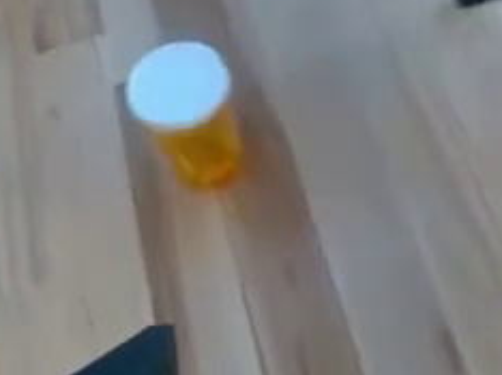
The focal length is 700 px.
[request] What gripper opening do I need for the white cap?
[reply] roughly 4.7 cm
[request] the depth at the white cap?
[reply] It's roughly 31.3 cm from the lens.
